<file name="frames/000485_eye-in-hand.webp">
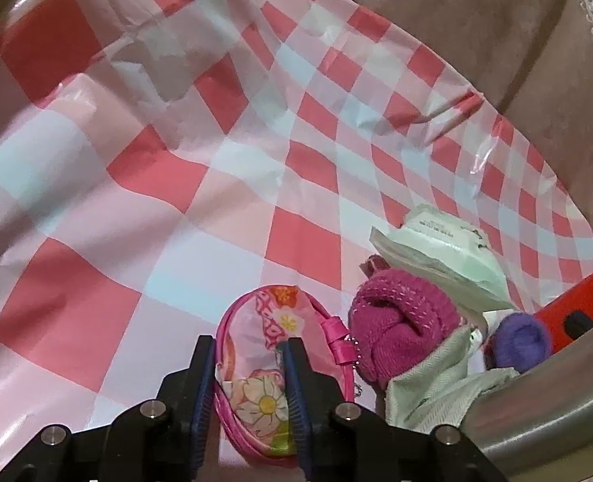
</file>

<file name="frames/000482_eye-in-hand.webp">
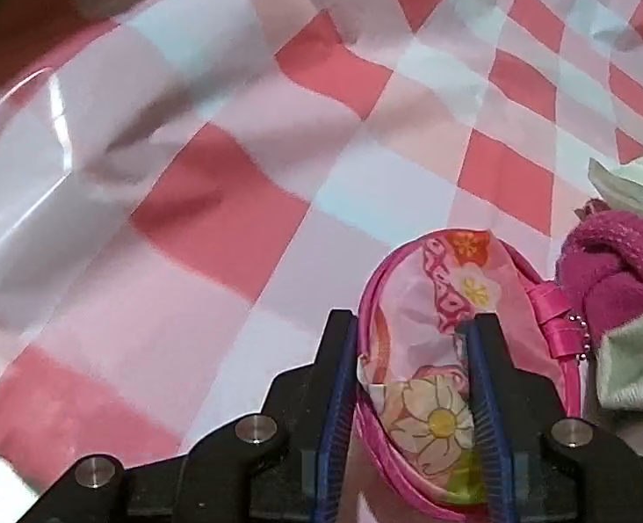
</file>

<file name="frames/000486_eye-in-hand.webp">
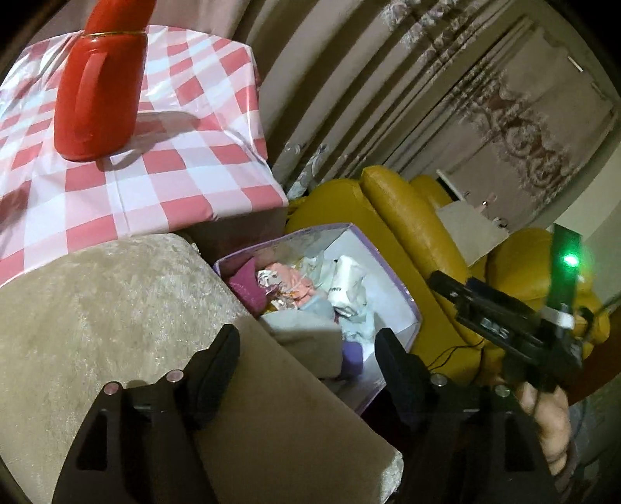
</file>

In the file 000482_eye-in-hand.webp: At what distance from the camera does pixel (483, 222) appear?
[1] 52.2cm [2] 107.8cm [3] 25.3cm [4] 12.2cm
3
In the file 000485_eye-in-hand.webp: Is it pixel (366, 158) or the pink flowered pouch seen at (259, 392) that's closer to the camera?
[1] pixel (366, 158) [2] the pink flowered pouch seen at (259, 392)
2
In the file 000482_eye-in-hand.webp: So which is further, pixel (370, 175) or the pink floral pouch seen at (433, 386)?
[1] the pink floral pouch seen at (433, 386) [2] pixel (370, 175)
2
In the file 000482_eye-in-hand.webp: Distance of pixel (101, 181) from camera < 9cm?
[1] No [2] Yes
1
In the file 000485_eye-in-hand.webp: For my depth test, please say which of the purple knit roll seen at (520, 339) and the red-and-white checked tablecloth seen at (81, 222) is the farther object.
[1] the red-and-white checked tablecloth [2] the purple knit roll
2
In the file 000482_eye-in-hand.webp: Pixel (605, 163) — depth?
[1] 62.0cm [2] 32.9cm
2
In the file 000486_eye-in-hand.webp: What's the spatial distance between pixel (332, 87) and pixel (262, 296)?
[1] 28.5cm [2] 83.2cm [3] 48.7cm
2
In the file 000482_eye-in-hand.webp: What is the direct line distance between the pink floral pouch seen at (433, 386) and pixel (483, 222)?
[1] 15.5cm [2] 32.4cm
1
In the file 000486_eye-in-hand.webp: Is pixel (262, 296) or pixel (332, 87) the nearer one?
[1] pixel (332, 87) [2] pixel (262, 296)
2
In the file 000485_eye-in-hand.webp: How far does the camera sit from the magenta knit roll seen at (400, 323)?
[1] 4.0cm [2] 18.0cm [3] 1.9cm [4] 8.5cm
2
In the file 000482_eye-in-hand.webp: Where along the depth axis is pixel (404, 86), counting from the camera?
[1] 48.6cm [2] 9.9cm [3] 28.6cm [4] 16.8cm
3
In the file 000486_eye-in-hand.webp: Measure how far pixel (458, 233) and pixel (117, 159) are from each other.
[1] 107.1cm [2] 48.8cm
1
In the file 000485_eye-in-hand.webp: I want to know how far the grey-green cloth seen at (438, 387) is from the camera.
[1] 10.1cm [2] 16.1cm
2
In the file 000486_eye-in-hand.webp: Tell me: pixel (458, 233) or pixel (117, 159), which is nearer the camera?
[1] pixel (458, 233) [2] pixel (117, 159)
2
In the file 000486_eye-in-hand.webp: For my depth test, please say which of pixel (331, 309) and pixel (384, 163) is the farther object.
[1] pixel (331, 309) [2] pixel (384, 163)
2
